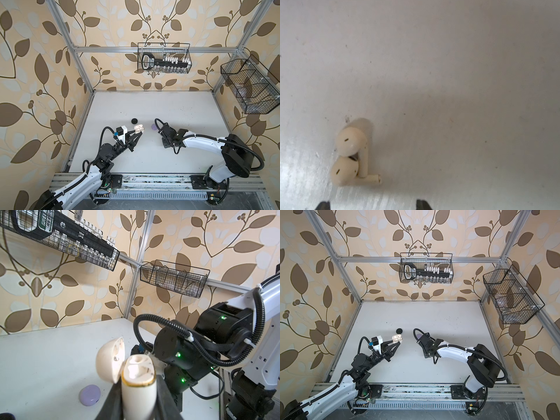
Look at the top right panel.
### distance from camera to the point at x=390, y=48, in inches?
5 in

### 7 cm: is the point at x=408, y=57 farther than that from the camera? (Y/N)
Y

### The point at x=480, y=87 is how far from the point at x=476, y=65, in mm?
14 mm

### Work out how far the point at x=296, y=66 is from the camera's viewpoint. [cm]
10 cm

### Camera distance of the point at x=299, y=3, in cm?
10 cm

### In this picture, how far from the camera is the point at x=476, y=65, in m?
0.14 m

